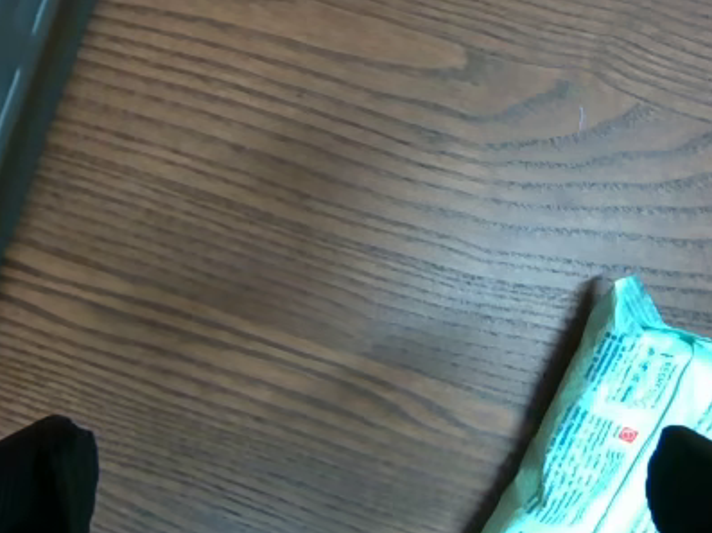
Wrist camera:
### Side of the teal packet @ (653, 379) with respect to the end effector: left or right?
right

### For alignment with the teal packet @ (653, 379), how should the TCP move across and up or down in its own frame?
right 9.1 centimeters, down 4.6 centimeters

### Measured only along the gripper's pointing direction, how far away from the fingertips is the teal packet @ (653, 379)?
approx. 7.5 centimeters

